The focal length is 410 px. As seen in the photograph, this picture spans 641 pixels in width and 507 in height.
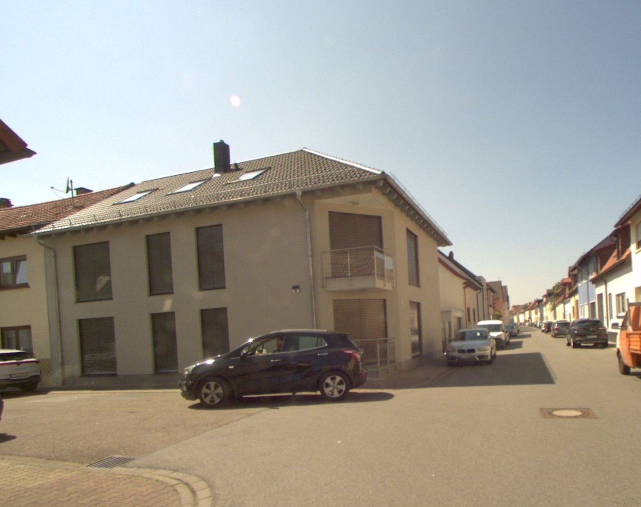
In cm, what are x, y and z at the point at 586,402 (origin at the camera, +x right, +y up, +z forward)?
(516, -283, 693)

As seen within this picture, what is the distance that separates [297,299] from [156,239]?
6.17m

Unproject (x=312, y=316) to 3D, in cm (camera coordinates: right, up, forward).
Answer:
(-21, -199, 1333)

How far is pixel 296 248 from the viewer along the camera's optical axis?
13955 mm

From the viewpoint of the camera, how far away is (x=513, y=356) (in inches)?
732

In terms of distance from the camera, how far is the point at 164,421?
866cm

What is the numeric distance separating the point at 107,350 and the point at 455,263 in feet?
131

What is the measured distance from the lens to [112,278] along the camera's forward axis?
1740 centimetres

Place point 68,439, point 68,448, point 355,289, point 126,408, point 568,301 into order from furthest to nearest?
point 568,301
point 355,289
point 126,408
point 68,439
point 68,448

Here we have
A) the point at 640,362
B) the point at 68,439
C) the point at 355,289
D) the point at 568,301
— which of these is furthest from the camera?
the point at 568,301

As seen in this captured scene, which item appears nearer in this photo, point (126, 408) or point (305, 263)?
point (126, 408)

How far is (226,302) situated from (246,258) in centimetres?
164

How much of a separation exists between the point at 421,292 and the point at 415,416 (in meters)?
10.8

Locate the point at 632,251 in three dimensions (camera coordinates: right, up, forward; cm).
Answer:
(1557, 33, 1864)

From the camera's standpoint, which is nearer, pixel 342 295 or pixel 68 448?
pixel 68 448

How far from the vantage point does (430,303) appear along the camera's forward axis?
62.0ft

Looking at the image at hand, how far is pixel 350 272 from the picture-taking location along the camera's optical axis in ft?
44.5

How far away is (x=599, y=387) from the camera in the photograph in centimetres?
855

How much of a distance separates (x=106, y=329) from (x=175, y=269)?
4.10m

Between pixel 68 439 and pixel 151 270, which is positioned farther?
pixel 151 270

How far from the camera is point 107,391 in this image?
15934 mm

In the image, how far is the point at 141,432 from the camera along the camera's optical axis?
8.09 m

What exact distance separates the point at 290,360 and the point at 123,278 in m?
10.5
